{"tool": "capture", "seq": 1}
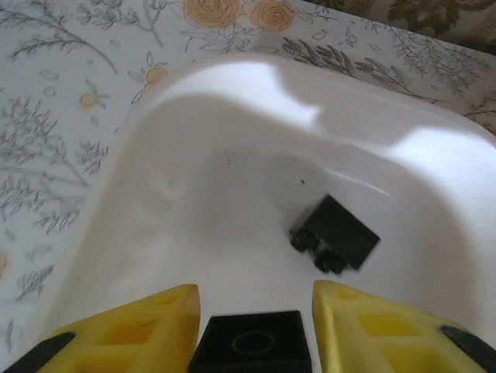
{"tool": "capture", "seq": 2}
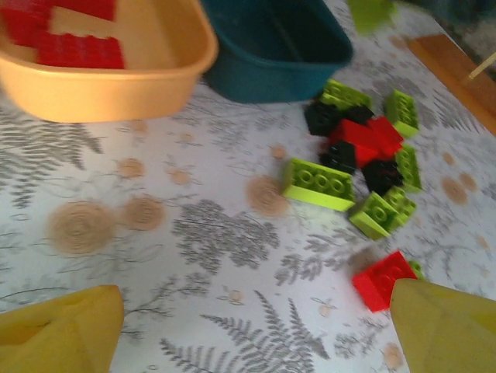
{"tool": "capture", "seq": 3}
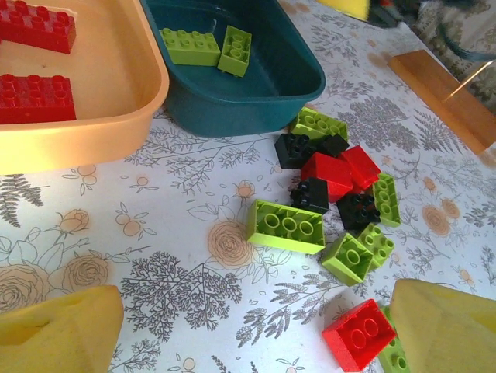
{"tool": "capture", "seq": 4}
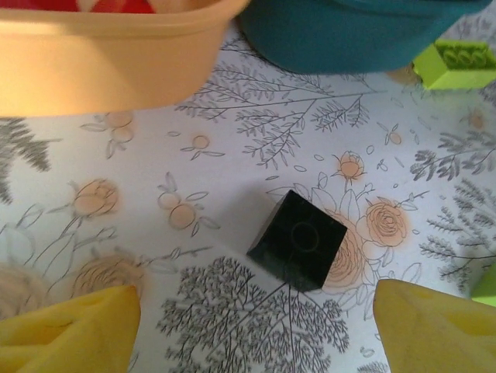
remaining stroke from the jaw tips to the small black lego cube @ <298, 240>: 3.7 cm
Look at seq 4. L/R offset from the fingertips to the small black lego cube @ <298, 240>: Right: 1.9 cm
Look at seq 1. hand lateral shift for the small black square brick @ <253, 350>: Left: 0.1 cm
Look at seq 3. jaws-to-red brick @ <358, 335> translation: Right: 7.8 cm, down: 12.5 cm, forward: 8.4 cm
